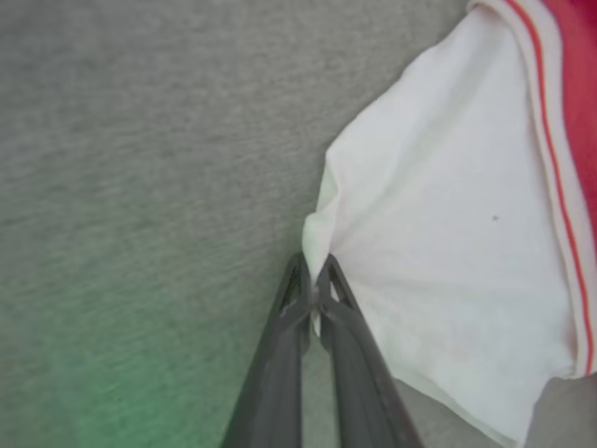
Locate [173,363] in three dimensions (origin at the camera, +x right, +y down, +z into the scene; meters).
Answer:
(-0.035, 0.038, 0.087)

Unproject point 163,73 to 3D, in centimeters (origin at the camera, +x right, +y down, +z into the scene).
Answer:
(-3.5, -3.9, 7.9)

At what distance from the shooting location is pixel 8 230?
75mm

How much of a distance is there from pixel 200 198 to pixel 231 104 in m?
0.03

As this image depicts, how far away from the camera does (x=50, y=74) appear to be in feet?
0.24

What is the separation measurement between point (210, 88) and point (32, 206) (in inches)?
2.07

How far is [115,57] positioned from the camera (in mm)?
76

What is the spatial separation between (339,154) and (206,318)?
6.1 cm

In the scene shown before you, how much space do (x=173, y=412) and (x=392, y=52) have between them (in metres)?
0.13

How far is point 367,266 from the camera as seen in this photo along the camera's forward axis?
9.8 centimetres

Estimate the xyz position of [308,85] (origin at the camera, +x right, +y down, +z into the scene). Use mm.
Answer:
(3, -40, 86)

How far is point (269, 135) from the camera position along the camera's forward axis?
8.5cm

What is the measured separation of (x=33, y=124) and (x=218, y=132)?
0.143 ft

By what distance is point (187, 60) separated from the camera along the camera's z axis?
0.08 metres

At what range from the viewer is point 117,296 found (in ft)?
0.27

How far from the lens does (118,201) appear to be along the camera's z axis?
0.08 meters

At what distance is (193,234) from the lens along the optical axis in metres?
0.08
